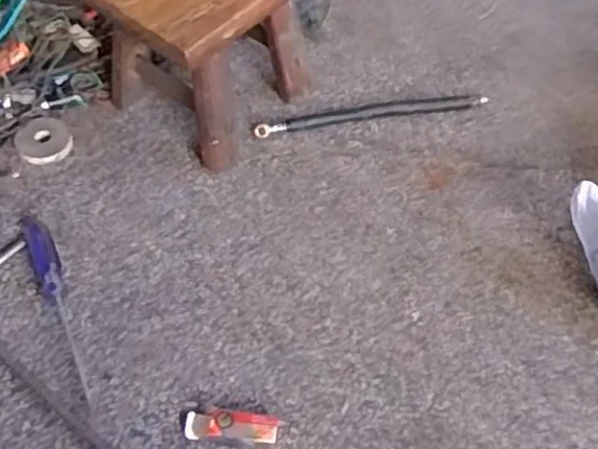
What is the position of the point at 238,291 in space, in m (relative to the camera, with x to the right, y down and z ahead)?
(-0.066, 0.073, 0.815)

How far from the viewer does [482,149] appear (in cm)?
93.7

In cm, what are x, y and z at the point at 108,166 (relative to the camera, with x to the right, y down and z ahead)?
(-23.2, -7.0, 91.4)

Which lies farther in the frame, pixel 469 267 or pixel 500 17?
pixel 500 17

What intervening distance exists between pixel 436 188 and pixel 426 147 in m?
0.064

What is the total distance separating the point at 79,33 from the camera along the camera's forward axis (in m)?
0.958

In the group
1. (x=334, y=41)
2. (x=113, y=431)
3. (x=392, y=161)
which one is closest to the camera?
(x=113, y=431)

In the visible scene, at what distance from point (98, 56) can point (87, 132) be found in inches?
4.00

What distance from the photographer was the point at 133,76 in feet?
3.074

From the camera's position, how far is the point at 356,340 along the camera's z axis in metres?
0.785

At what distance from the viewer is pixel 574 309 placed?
810mm

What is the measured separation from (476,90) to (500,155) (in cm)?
11.0

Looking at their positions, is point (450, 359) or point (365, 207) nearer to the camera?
point (450, 359)

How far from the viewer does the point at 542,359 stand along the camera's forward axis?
77.5 centimetres

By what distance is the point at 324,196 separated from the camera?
2.919ft

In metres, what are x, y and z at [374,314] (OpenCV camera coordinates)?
(0.081, 0.098, 0.803)

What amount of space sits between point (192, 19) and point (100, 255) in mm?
278

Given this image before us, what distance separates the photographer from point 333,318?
2.627 ft

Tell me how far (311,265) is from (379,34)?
1.332 feet

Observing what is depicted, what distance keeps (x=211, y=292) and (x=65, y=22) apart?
0.414m

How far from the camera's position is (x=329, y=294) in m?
0.816

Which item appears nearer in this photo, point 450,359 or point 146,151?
point 450,359

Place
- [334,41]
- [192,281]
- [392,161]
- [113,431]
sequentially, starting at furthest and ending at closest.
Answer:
[334,41]
[392,161]
[192,281]
[113,431]
